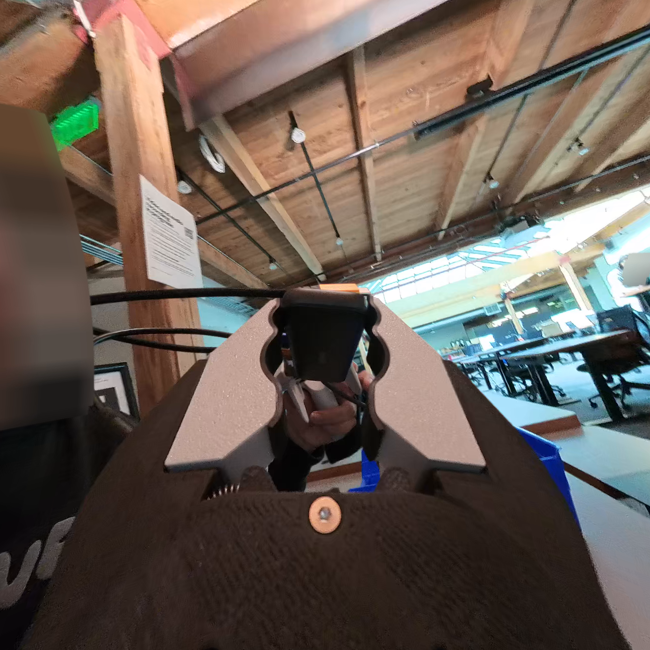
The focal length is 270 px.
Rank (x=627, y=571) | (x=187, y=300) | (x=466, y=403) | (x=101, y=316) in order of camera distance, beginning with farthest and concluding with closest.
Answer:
(x=101, y=316)
(x=187, y=300)
(x=627, y=571)
(x=466, y=403)

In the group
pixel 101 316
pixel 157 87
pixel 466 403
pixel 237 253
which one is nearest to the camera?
pixel 466 403

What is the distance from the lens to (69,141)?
1.70m

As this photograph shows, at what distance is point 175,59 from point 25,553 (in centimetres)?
210.7

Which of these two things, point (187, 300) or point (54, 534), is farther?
point (187, 300)

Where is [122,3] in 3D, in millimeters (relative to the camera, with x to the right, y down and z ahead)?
(-935, -1485, 1261)

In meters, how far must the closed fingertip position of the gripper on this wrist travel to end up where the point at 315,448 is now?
0.24

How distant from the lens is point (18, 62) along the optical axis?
137.5cm

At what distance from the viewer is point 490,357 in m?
4.20

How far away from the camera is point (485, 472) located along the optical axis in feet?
0.20

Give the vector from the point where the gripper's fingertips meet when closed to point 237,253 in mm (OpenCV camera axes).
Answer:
(-1472, -1180, 4417)

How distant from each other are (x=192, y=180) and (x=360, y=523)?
3.63 meters

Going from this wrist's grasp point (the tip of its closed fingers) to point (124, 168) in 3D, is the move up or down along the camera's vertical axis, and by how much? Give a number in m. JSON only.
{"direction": "up", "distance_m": 0.628}

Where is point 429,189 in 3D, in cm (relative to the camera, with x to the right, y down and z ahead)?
(160.9, -209.1, 421.6)

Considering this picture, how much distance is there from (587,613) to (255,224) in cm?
431.7

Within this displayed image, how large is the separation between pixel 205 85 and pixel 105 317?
252.9 centimetres

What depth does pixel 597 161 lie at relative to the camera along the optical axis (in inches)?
173.79

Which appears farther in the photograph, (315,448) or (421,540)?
(315,448)

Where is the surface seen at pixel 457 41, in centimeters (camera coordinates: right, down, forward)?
(113.0, -241.3, 231.8)

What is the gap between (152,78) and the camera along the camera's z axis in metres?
1.35

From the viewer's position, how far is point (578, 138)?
3.99 meters

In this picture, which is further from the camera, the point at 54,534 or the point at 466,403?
the point at 54,534

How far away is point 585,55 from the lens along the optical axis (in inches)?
90.85

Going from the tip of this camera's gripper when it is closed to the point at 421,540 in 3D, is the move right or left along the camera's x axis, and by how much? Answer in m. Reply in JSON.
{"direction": "right", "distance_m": 0.016}

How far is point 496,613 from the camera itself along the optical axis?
1.55 inches

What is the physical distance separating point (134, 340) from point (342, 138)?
3.33 metres

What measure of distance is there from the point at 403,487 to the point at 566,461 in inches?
26.63
